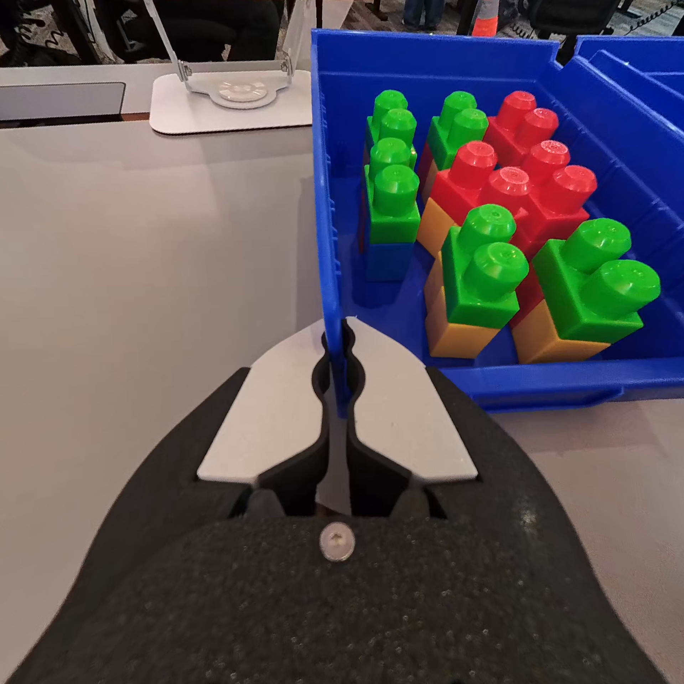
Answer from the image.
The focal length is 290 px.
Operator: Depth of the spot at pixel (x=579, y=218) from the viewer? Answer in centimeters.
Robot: 18.2 centimeters.
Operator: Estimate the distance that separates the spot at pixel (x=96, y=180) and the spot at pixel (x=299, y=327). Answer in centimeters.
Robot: 26.7 centimeters.
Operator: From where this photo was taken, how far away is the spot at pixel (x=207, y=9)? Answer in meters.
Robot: 1.084 meters.
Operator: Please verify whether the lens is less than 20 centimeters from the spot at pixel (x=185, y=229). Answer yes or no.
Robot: No.
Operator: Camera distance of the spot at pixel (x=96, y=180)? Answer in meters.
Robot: 0.281 meters.
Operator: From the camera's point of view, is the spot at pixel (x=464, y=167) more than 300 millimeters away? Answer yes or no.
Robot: No.
